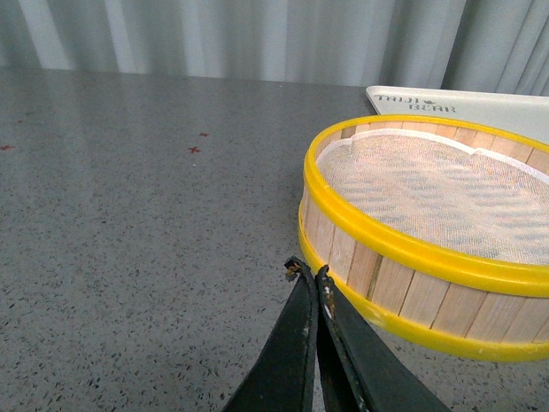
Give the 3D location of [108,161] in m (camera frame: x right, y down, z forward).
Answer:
(-0.179, -0.048, 0.381)

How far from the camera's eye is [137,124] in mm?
476

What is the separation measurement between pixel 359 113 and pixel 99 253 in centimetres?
44.3

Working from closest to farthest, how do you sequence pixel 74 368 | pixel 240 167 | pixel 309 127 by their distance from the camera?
1. pixel 74 368
2. pixel 240 167
3. pixel 309 127

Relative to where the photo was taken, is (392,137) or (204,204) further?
(392,137)

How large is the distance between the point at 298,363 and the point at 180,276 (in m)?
0.190

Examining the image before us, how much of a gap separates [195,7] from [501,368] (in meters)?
0.682

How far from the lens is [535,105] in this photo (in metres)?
0.634

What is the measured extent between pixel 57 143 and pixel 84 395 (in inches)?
13.14

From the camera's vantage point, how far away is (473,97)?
64.8 centimetres

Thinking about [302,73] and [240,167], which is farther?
[302,73]

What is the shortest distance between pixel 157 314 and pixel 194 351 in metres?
0.037

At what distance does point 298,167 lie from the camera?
0.389 meters

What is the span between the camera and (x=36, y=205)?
12.04 inches

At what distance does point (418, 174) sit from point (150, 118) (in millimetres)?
365

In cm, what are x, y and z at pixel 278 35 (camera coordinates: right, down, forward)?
(0.7, -31.6, 65.9)

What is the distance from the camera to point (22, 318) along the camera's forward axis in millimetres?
206

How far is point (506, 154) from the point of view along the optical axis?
1.065 ft

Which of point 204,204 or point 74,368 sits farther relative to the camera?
point 204,204

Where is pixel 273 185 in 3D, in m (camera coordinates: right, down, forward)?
(-0.001, -0.020, 0.354)

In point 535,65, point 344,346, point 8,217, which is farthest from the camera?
point 535,65

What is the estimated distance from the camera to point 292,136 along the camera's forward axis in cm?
46.8

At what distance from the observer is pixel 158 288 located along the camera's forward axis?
0.231m
